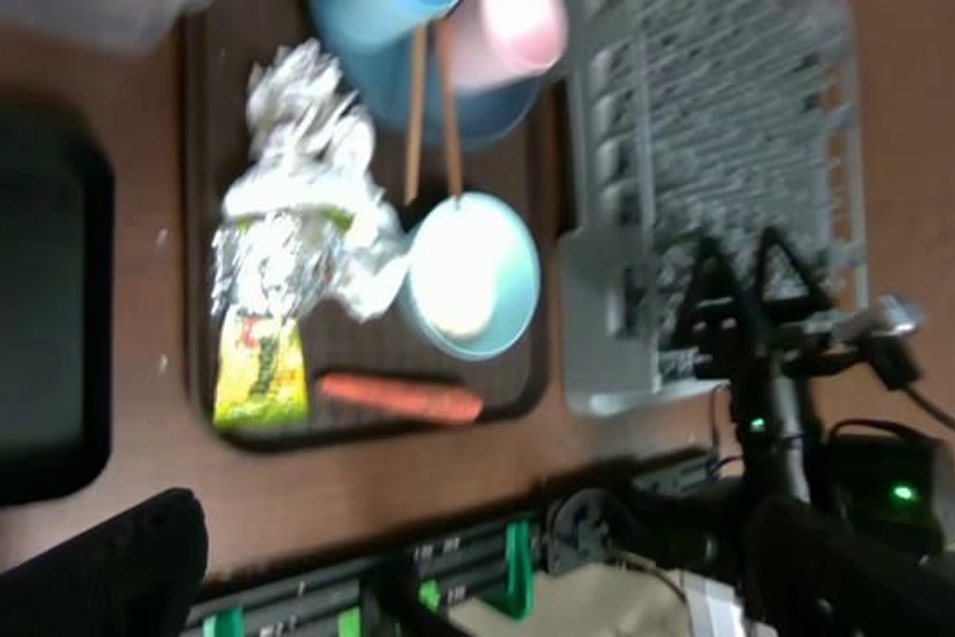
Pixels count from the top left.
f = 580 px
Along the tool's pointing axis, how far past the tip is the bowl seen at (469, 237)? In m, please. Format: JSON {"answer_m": 0.369}
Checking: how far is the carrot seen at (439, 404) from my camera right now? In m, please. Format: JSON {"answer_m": 0.426}
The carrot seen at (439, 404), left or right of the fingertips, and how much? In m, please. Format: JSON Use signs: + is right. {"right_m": -0.027}
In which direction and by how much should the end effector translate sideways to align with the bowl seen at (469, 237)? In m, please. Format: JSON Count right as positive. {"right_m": -0.006}
